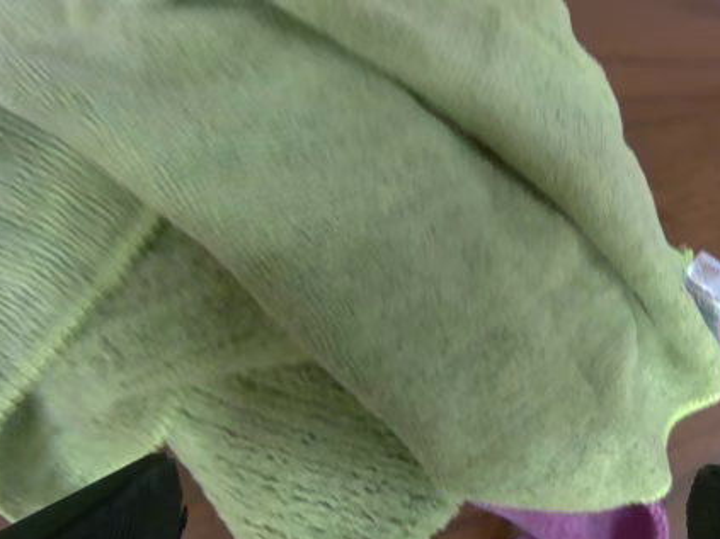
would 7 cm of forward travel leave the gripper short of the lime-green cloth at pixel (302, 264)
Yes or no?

No

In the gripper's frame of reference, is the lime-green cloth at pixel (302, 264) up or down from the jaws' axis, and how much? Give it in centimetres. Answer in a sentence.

Viewed through the wrist-mounted camera, the lime-green cloth at pixel (302, 264) is displaced vertically from the gripper's boresight by 3 cm up.

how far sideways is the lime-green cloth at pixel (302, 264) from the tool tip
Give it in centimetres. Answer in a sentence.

For the fingers to line up with the lime-green cloth at pixel (302, 264), the hand should shift 3 cm left.

